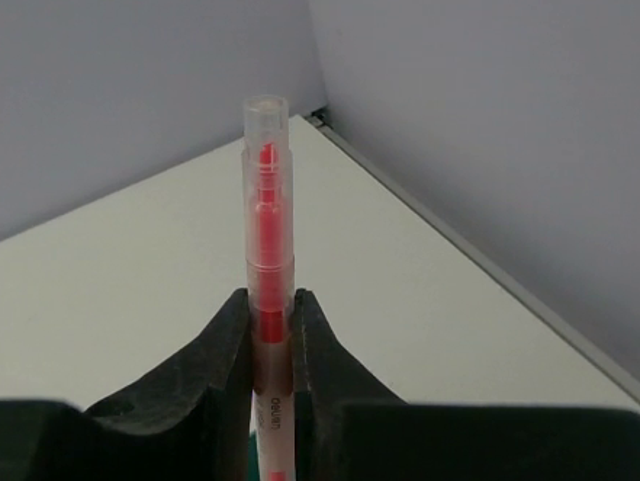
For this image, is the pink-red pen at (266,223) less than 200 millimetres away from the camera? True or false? true
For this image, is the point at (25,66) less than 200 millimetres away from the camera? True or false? false
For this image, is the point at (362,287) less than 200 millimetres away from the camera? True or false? false
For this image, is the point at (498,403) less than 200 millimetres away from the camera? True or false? false
